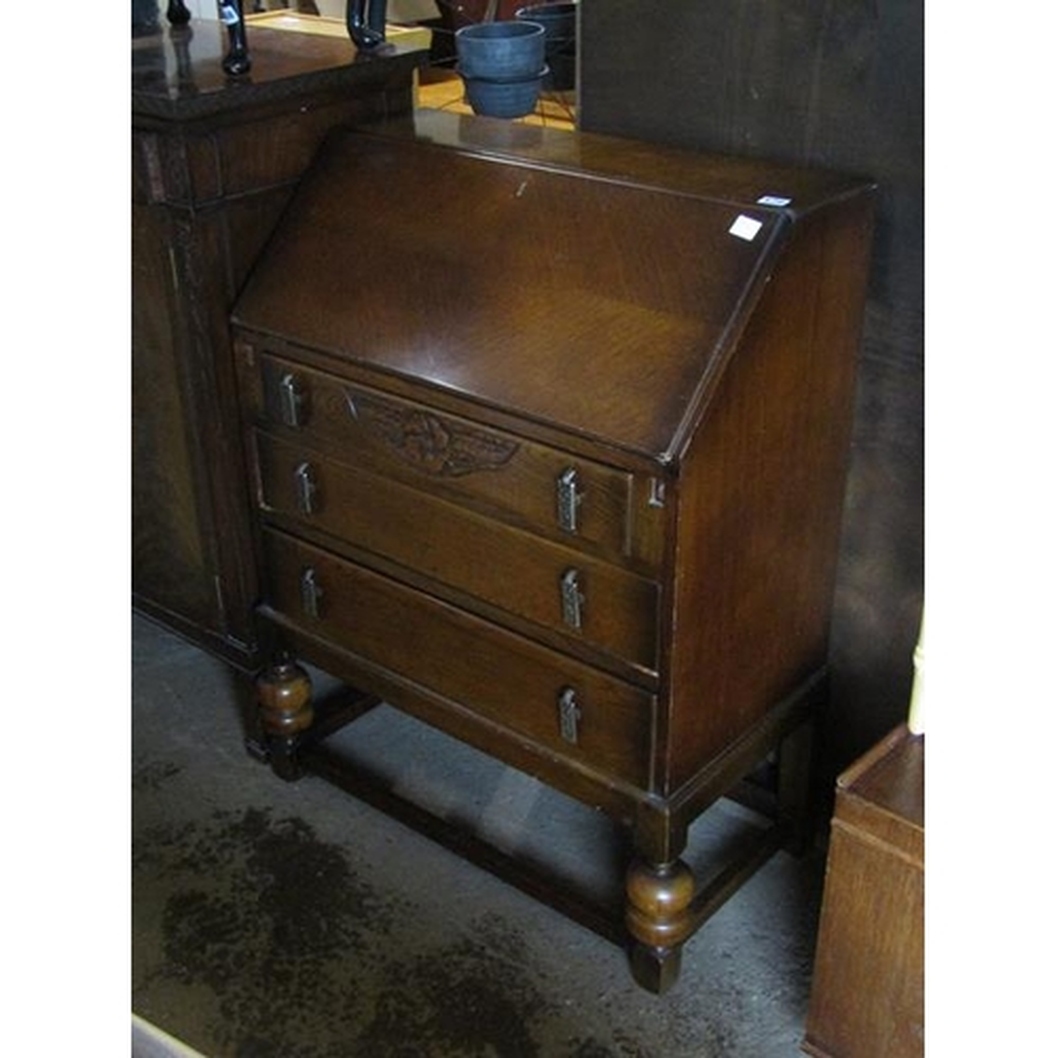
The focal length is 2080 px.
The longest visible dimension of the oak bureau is 1.14 m.
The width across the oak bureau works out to 0.78 m.
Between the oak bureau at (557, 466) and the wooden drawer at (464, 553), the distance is 0.26 m.
